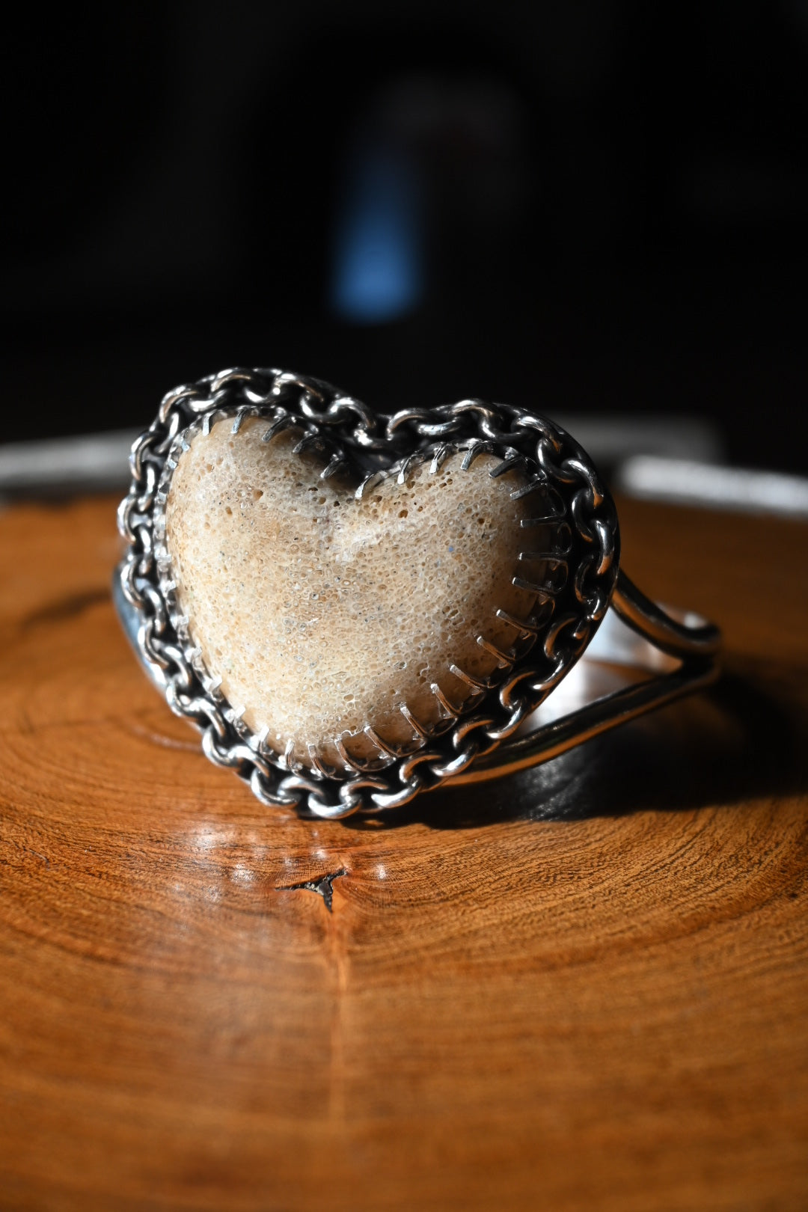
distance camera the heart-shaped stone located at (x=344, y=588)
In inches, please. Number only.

6

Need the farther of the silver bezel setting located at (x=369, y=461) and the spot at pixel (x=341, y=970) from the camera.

silver bezel setting located at (x=369, y=461)

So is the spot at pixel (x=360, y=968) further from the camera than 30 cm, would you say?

no

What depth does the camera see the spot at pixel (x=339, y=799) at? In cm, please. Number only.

14

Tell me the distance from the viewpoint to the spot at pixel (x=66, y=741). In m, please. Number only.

0.16

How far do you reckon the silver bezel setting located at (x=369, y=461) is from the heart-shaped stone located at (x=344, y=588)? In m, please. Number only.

0.01

